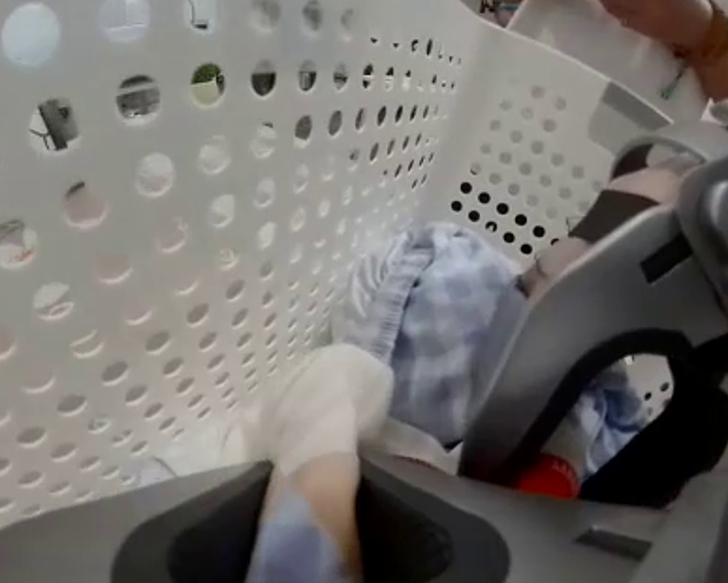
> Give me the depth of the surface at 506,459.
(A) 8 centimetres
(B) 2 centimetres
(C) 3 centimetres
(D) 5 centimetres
(A)
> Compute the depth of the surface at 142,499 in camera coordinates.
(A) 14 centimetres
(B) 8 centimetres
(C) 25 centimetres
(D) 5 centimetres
(D)
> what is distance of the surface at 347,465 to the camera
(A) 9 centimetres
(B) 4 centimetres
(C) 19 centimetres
(A)
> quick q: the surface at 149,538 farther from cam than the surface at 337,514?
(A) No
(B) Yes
(A)
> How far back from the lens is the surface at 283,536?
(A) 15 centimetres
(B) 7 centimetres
(B)
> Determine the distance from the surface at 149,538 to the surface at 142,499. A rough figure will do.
2 centimetres
